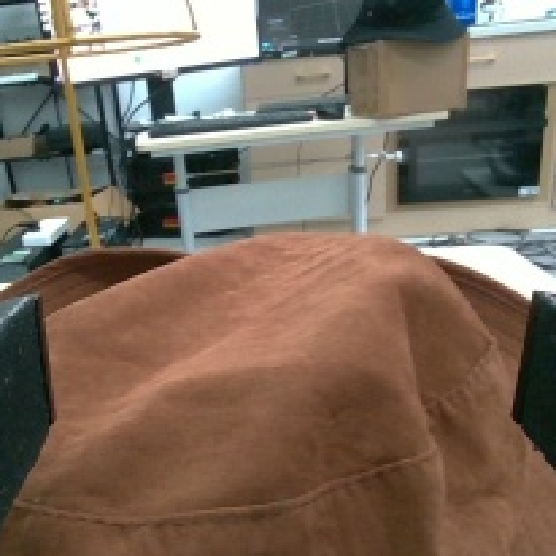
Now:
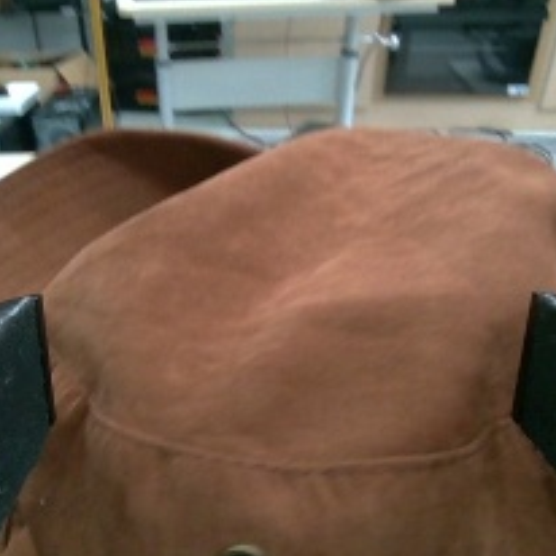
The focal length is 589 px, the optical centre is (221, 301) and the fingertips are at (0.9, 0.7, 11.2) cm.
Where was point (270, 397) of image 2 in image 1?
[116, 460]
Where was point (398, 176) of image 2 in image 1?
[297, 272]
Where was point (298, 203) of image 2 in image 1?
[198, 300]
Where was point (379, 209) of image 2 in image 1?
[270, 301]
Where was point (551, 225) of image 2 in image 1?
[400, 303]
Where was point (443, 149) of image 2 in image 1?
[339, 246]
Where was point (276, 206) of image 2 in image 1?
[175, 303]
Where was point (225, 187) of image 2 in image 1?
[127, 289]
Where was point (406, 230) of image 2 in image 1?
[282, 316]
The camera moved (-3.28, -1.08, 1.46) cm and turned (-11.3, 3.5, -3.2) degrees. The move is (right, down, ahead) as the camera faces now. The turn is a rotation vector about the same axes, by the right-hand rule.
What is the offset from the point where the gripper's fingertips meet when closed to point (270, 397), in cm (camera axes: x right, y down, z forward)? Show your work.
In image 1: (116, 460)
Lens distortion: small
With the camera's turn undone = (116, 460) rotated by (11.3, -3.5, 3.2) degrees = (77, 335)
Shift in x = 77 − 270 = -193 px
Pixels from centre = 77 − 221 = -144 px
Depth = (focal length × move right − pixels from centre × move ahead) ÷ shift = (589 × (-3.28) − (-144) × 1.46) ÷ (-193) = (-1931.92 − (-210.24)) ÷ (-193) = -1721.68 ÷ (-193) = 8.9 cm
Right of the camera = (x − centre x) × depth ÷ focal length = (270 − 221) × 8.9 ÷ 589 = 0.7 cm
Down from the camera = (y − centre y) × depth ÷ focal length = (397 − 301) × 8.9 ÷ 589 = 1.5 cm
From the fingertips = (right, down, depth) − fingertips = (0.7, 1.5, 8.9) − (0.9, 0.7, 11.2) = (-0.2, 0.8, -2.3) cm
Between the fingers? yes
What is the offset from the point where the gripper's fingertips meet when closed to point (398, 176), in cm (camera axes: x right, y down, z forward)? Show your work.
In image 1: (297, 272)
Lens distortion: small
With the camera's turn undone = (297, 272) rotated by (11.3, -3.5, 3.2) degrees = (267, 157)
Shift in x = 267 − 398 = -131 px
Pixels from centre = 267 − 221 = 46 px
Depth = (focal length × move right − pixels from centre × move ahead) ÷ shift = (589 × (-3.28) − 46 × 1.46) ÷ (-131) = (-1931.92 − 67.16) ÷ (-131) = -1999.08 ÷ (-131) = 15.3 cm
Right of the camera = (x − centre x) × depth ÷ focal length = (398 − 221) × 15.3 ÷ 589 = 4.6 cm
Down from the camera = (y − centre y) × depth ÷ focal length = (176 − 301) × 15.3 ÷ 589 = -3.2 cm
From the fingertips = (right, down, depth) − fingertips = (4.6, -3.2, 15.3) − (0.9, 0.7, 11.2) = (3.7, -3.9, 4.1) cm
Between the fingers? no
